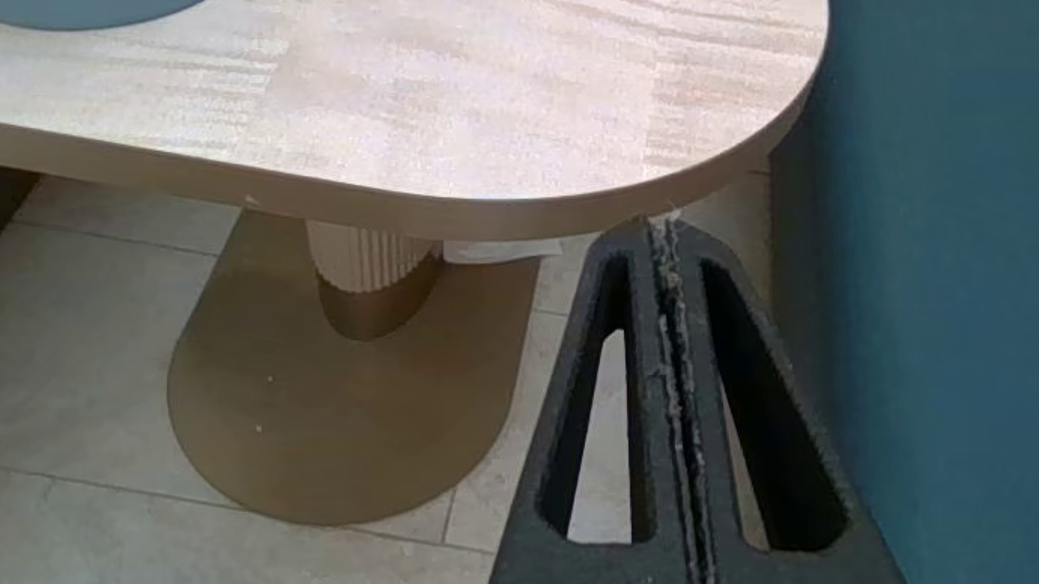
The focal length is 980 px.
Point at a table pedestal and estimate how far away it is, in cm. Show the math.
Location: (340, 423)
Edge pixels: (177, 349), (508, 407)
Size in pixels = √((508 - 177)² + (407 - 349)²) = 336 px
True size ≈ 38.7 cm
Distance from the camera = focal length × true size / size in pixels = 980 × 38.7 / 336 = 112.9 cm
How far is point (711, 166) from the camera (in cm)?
33.9
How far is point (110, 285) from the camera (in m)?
1.158
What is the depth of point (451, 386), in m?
1.125
